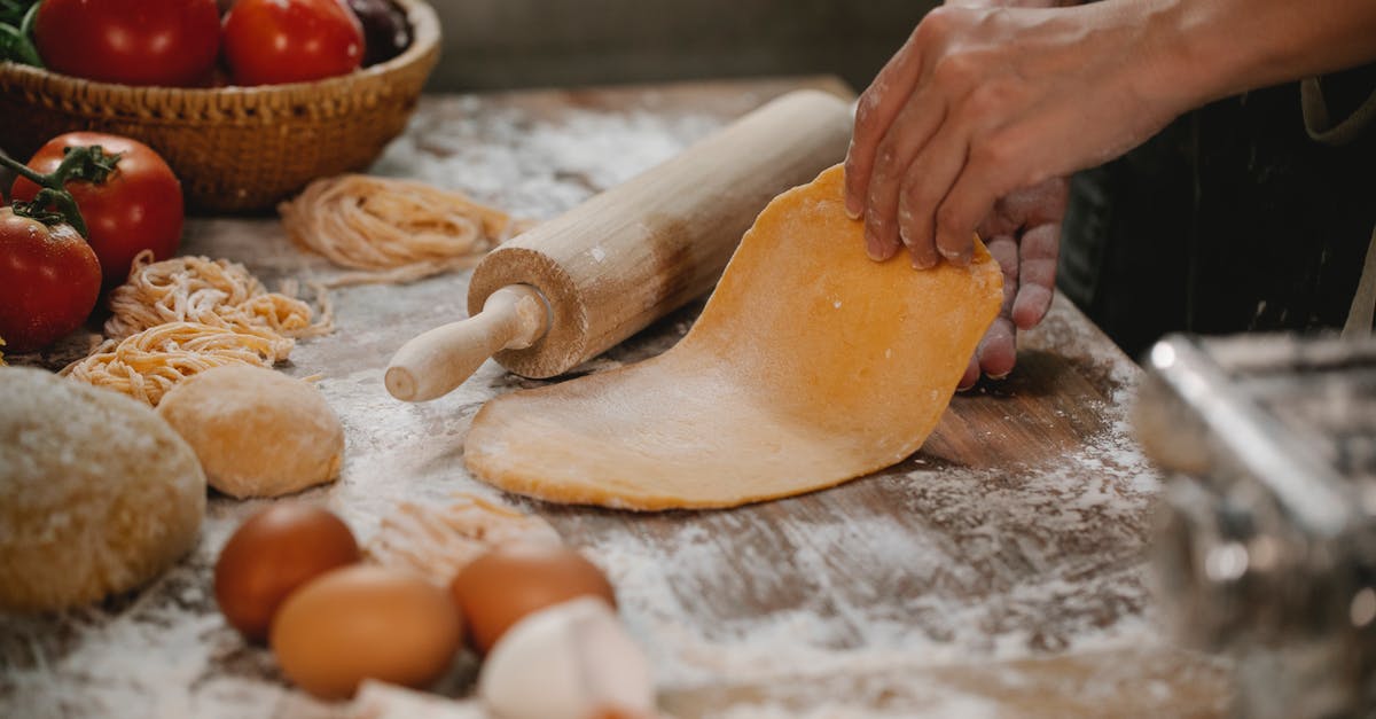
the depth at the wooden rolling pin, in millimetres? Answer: 778 millimetres
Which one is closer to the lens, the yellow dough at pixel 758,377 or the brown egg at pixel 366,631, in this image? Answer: the brown egg
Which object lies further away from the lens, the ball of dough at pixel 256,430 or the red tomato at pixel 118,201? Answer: the red tomato
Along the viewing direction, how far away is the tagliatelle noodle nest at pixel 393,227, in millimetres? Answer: 875 millimetres
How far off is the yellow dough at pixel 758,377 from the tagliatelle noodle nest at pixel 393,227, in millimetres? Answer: 214 millimetres
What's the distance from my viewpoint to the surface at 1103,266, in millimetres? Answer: 1001 millimetres
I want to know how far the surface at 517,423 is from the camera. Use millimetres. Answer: 711 millimetres
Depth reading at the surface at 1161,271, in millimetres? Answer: 949 millimetres
